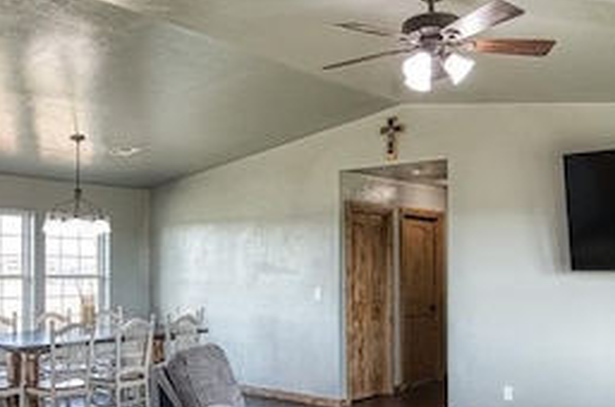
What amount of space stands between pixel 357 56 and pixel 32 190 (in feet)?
16.1

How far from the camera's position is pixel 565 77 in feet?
16.4

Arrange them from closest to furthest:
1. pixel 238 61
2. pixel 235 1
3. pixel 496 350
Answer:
pixel 235 1, pixel 238 61, pixel 496 350

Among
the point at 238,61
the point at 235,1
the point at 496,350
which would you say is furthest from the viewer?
the point at 496,350

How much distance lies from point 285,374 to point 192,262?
1.98 m

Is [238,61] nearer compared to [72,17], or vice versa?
[72,17]

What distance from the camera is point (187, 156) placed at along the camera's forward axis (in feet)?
26.3

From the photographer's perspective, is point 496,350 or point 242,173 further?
point 242,173

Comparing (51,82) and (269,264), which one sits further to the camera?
(269,264)

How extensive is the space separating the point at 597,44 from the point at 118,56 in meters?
2.90

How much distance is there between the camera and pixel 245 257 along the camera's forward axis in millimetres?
8202

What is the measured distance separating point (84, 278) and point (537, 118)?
554cm

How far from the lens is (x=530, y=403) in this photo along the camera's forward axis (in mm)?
5912

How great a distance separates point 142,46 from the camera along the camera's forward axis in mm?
4698

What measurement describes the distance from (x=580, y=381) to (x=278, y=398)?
320 cm

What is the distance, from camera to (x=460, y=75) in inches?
137

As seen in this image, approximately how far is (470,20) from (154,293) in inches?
277

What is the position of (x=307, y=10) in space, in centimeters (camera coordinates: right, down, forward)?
(0, -98, 387)

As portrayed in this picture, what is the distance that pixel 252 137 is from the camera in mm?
7540

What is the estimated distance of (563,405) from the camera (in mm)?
5760

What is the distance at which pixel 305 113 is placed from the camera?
6.88 m

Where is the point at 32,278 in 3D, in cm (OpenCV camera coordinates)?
(-315, 88, 815)

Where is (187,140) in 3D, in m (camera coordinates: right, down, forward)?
(-1.21, -0.61, 7.35)
